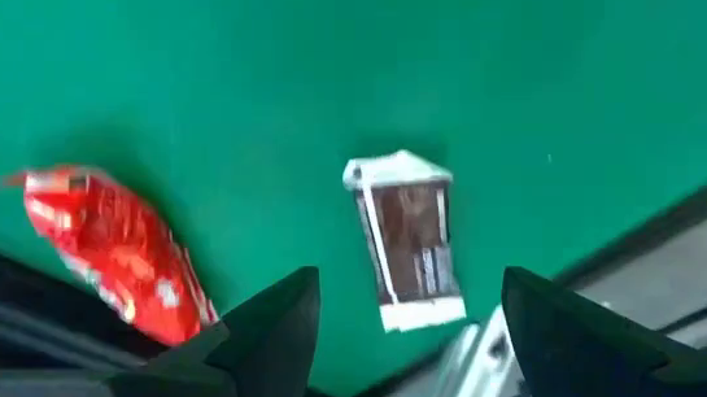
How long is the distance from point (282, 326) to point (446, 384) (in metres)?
0.118

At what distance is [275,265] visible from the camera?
167 mm

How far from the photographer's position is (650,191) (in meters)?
0.134

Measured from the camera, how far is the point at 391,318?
171 millimetres

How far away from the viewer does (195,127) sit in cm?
13.1

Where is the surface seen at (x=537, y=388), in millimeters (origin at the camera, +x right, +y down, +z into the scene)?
(39, 40, 85)

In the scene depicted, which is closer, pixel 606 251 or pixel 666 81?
pixel 666 81

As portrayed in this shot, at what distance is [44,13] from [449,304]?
15.8 centimetres

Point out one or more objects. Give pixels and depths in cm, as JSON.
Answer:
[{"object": "red candy", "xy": [110, 252], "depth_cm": 13.4}]

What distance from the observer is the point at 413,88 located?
11.9 centimetres

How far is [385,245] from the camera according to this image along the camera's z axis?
149 millimetres

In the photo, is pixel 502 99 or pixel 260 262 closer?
pixel 502 99

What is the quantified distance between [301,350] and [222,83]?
0.078 metres

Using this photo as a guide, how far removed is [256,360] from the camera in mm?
63

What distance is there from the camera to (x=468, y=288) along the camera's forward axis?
0.552ft

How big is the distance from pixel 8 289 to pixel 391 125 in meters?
0.161

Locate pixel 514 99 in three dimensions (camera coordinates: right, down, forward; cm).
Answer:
(4.6, -2.8, 11.9)

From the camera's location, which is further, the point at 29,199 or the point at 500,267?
the point at 500,267
